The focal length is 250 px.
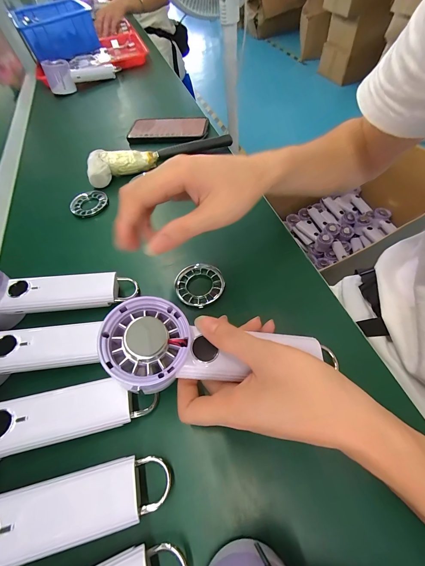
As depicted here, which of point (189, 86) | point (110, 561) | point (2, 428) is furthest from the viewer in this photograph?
point (189, 86)

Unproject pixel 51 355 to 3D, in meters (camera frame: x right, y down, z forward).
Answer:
(-0.151, 0.068, 0.232)

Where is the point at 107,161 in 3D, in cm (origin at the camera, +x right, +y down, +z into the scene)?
(-17.2, -20.0, 40.5)

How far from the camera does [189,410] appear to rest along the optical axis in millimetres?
182

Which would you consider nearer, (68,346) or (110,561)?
(110,561)

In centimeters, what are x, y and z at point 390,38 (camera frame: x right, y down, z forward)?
(115.0, -157.7, 159.8)

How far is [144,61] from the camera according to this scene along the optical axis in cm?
73.4

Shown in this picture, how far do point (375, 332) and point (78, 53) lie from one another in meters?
1.051

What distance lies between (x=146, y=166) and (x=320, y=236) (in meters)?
0.903

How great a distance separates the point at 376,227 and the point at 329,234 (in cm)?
19.0

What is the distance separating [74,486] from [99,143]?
0.754m

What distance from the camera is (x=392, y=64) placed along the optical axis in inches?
9.12

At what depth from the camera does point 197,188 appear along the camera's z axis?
20.1 cm

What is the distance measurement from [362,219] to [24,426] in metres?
1.244

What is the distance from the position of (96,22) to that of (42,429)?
1.292m

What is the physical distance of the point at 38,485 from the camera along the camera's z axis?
0.597 ft

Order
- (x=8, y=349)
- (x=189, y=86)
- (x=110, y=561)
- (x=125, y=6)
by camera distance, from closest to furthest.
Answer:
(x=110, y=561)
(x=8, y=349)
(x=125, y=6)
(x=189, y=86)

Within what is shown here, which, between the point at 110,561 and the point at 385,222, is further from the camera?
the point at 385,222

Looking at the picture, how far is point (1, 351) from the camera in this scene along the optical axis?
0.227m

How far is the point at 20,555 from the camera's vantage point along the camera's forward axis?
15.9 centimetres

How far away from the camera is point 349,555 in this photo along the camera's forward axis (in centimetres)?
17.1

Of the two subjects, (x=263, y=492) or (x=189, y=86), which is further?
(x=189, y=86)

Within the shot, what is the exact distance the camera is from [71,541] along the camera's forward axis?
0.165 meters
